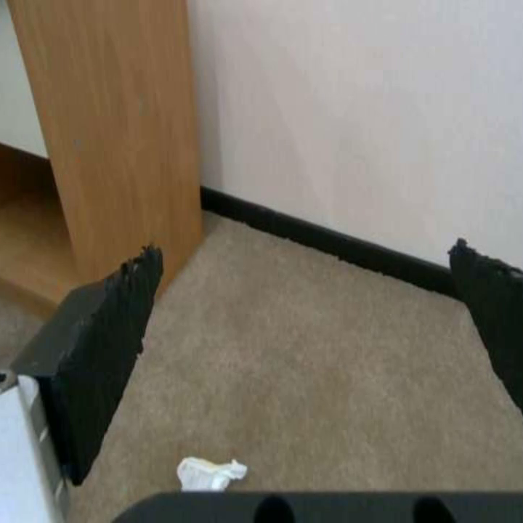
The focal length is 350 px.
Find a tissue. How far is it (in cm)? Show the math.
Pixel: (213, 473)
Opposite edges: (176, 473), (245, 473)
Span in pixels = 245 − 176 = 69 px
Actual span ≈ 9.2 cm
Distance = focal length × actual span / span in pixels = 350 × 9.2 / 69 = 46.7 cm
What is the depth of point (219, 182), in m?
0.856
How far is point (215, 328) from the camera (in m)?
0.651
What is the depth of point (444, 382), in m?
0.592
